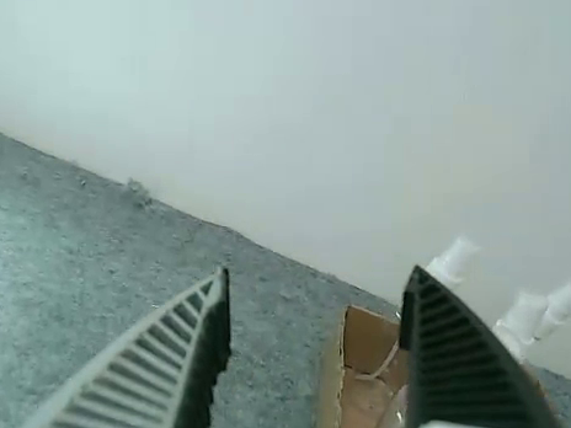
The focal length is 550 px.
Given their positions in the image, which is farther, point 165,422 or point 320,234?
point 320,234

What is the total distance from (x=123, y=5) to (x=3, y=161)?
193 millimetres

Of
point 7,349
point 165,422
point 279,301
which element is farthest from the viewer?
point 279,301

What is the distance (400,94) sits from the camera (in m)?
0.50

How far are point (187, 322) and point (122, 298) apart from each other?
0.37 metres

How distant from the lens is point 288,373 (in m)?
0.44

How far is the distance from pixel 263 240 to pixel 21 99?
300mm

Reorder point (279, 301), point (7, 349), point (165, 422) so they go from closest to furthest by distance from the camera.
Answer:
point (165, 422)
point (7, 349)
point (279, 301)

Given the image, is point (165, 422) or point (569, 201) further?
point (569, 201)

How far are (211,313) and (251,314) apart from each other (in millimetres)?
385

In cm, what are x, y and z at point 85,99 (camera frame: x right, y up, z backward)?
(-20.6, 11.9, -57.3)

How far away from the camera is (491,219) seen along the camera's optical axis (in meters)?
0.53

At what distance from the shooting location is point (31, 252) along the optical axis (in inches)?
18.17

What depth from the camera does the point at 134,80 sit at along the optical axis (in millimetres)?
550

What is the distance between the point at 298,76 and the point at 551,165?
0.789 ft

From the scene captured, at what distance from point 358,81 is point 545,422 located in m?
0.45

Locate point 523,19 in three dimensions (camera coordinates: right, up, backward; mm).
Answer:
(193, 158, -446)

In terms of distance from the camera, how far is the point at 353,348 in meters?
0.45

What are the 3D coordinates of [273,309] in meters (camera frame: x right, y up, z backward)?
(-0.010, -0.086, -0.501)

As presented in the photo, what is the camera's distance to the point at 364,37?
48.2 cm

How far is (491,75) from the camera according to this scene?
471mm

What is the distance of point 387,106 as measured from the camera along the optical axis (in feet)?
1.65
